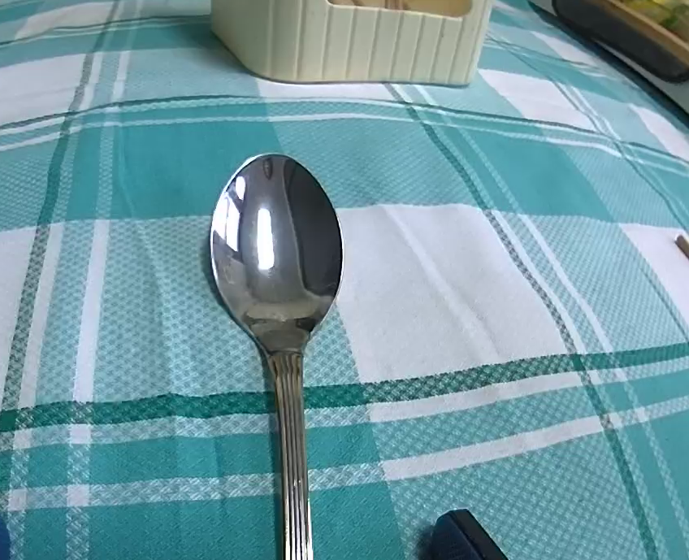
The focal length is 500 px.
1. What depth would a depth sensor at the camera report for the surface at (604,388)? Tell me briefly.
I'd say 15.2 centimeters.
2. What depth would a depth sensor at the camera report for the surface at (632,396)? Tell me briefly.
I'd say 15.3 centimeters.
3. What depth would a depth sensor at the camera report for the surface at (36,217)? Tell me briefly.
I'd say 15.6 centimeters.
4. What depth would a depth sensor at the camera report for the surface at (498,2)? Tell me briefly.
I'd say 63.0 centimeters.
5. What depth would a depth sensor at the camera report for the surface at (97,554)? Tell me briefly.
I'd say 8.6 centimeters.
